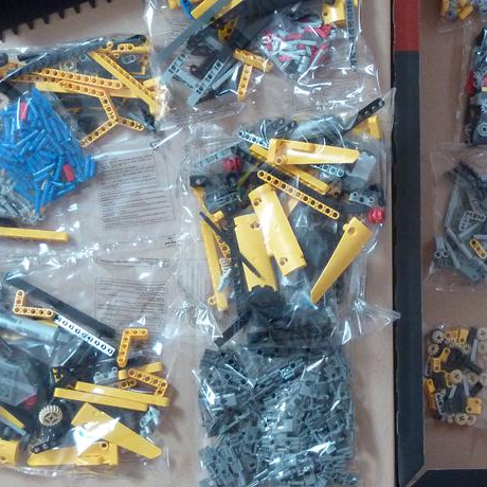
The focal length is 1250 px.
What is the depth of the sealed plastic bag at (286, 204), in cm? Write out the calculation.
Edge pixels: (286, 118), (286, 332)
Real span ≈ 20.5 cm
Apparent span = 332 − 118 = 214 px
Depth = focal length × real span / apparent span = 1250 × 20.5 / 214 = 119.7 cm
